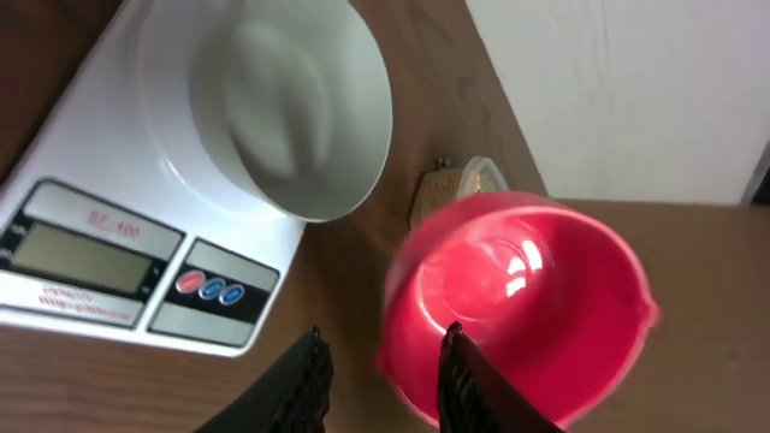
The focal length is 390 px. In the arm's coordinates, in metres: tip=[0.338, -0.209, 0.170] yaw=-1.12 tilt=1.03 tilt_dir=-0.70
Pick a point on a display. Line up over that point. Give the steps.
Display: pixel (54, 251)
Where the gripper would land: (101, 265)
Gap right in the picture ~ -0.017 m
Gap up in the picture ~ 0.009 m
Picture right, in the arm's axes = (cos(yaw), sin(yaw)) = (cos(-1.12), sin(-1.12)) = (0.436, -0.900)
Picture up, in the arm's axes = (-sin(yaw), cos(yaw)) = (0.900, 0.436)
Move = gap right * picture right + gap up * picture up = -0.017 * (0.436, -0.900) + 0.009 * (0.900, 0.436) = (0.001, 0.019) m
Target = tip + move = (0.338, -0.209) + (0.001, 0.019) = (0.339, -0.190) m
Distance to move = sqrt(0.001**2 + 0.019**2) = 0.019 m
Lined up to begin with (within 0.02 m)? 0.019 < 0.02, so yes
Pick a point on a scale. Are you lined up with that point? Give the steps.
Scale: pixel (148, 247)
Where the gripper would land: (101, 265)
Gap right in the picture ~ 0.020 m
Gap up in the picture ~ 0.006 m
Picture right, in the arm's axes = (cos(yaw), sin(yaw)) = (cos(-1.12), sin(-1.12)) = (0.436, -0.900)
Picture up, in the arm's axes = (-sin(yaw), cos(yaw)) = (0.900, 0.436)
Move = gap right * picture right + gap up * picture up = 0.020 * (0.436, -0.900) + 0.006 * (0.900, 0.436) = (0.014, -0.015) m
Target = tip + move = (0.338, -0.209) + (0.014, -0.015) = (0.352, -0.224) m
Distance to move = sqrt(0.014**2 + (-0.015)**2) = 0.021 m
Lined up (within 0.02 m)? 0.021 >= 0.02, so no
